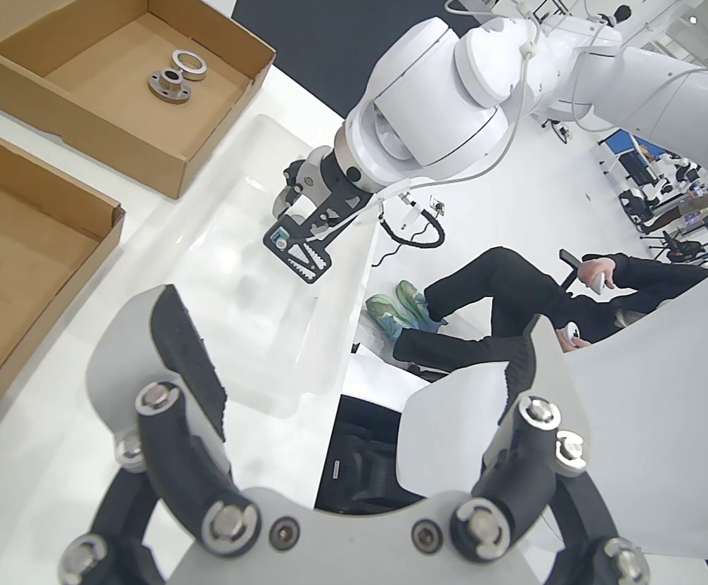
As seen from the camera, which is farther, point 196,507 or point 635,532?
point 635,532

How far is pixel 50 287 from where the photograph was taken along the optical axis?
301mm

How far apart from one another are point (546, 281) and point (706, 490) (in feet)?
3.600

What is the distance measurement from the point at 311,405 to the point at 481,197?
2.673 m

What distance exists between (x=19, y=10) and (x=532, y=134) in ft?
17.018

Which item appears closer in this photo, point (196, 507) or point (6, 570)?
point (196, 507)

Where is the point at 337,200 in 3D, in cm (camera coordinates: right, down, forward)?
(-1.6, -8.9, 33.1)

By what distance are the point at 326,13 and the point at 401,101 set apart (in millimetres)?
981

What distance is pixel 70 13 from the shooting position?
1.220 feet

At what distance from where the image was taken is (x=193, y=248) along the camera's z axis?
0.398m

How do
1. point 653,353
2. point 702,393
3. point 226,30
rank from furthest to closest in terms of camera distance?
point 226,30 → point 653,353 → point 702,393

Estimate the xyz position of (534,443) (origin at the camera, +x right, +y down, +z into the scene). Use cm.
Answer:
(4.1, 3.4, 7.4)

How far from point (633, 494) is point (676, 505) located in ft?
0.105

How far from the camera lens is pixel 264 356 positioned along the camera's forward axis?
391mm

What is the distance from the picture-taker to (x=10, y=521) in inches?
8.76

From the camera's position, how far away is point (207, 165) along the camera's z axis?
45.6 cm

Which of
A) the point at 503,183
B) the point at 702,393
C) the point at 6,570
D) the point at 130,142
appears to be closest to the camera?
the point at 6,570

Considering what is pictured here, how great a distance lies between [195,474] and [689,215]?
6.850 metres

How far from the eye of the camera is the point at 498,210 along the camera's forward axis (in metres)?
2.746

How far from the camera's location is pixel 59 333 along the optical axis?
29.0 centimetres

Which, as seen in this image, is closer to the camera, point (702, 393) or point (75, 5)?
point (702, 393)

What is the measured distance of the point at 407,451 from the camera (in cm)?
46.4

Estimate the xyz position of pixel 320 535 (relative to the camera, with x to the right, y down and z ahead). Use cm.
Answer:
(-0.6, 4.2, 5.7)
